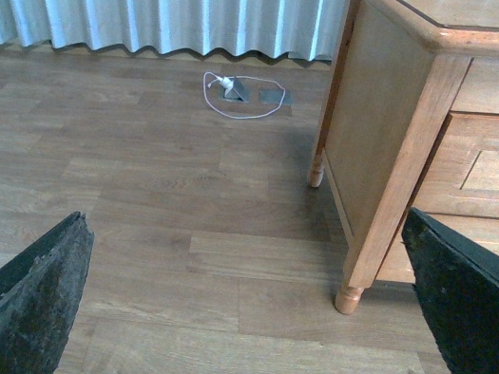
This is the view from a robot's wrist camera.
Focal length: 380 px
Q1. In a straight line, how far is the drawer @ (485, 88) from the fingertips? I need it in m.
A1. 0.433 m

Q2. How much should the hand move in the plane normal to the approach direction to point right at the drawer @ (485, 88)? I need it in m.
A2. right by 0.294 m, down by 0.078 m

